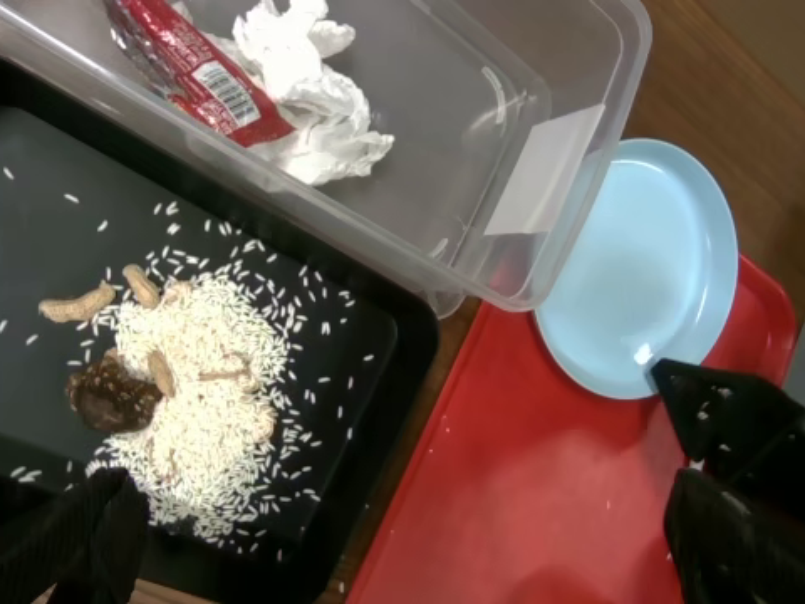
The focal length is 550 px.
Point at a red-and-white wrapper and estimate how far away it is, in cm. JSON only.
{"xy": [192, 72], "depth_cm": 24.6}
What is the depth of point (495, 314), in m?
0.373
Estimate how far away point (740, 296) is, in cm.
46.5
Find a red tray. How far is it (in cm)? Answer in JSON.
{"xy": [524, 520], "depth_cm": 38.5}
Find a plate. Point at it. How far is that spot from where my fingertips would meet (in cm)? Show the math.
Where the fingertips would meet: pixel (401, 496), depth ≈ 9.5 cm
Plate: pixel (634, 309), depth ≈ 41.9 cm
Ahead = object depth - fingertip depth = 41.9 - 9.5 = 32.4 cm
Right of the fingertips ≈ 17.7 cm
Down from the fingertips ≈ -3.0 cm
Total distance = √(ahead² + right² + down²) = √(32.4² + 17.7² + (-3.0)²) = 37.0 cm
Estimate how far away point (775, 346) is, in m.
0.477
